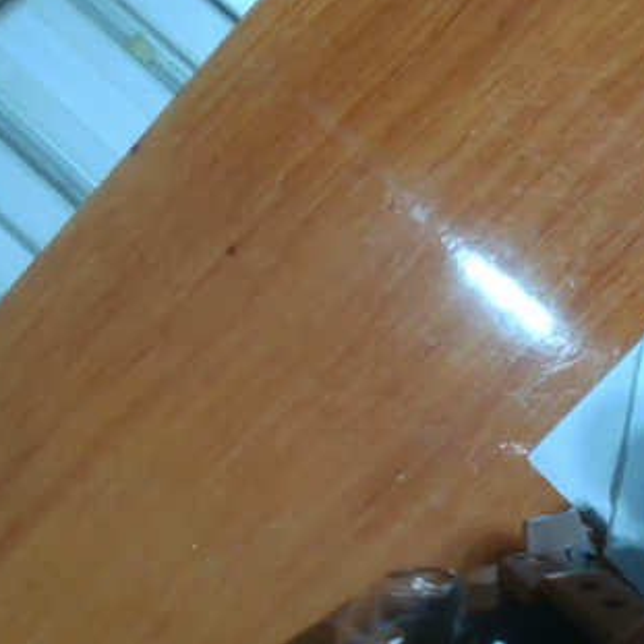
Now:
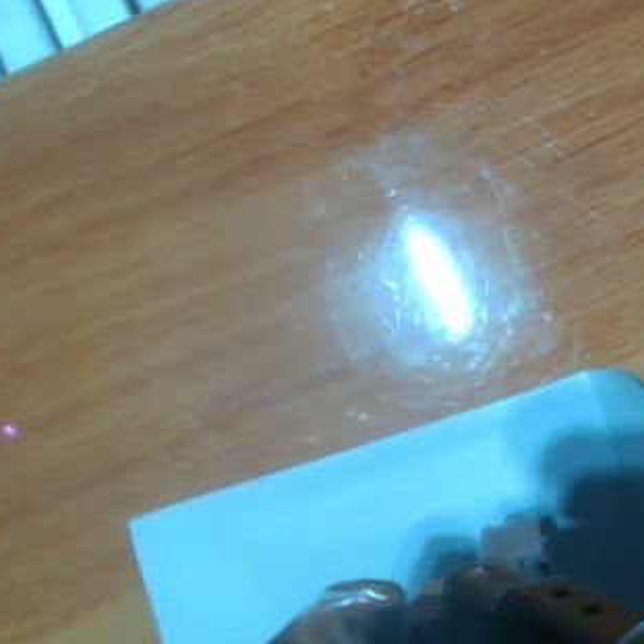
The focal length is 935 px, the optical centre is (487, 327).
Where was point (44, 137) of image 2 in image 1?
[309, 60]
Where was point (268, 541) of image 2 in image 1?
out of view
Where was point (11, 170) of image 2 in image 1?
[290, 107]
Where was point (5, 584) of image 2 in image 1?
[464, 522]
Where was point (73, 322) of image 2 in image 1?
[417, 230]
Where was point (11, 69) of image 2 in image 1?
[242, 12]
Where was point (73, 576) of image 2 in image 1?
[530, 485]
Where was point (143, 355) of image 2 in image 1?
[502, 232]
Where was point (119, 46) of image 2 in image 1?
out of view
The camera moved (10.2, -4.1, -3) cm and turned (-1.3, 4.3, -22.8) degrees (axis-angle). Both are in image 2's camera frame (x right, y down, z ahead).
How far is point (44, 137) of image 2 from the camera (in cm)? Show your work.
Same point in image 1: (309, 60)
Lens distortion: small
Without the rotation = (309, 60) rotated by (1.3, -4.3, 22.8) degrees = (360, -29)
Disparity in x = 360 - 44 = 316 px
Pixels from centre = 360 - 487 = -127 px
Depth = (focal length * move right - pixels from centre * move ahead) / disparity = (935 * 10.2 - (-127) * (-3)) / 316 = (9537 - 381) / 316 = 9156 / 316 = 29.0 cm
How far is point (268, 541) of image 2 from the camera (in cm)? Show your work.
Same point in image 1: out of view, so can't triangulate
Estimated depth: about 28.7 cm
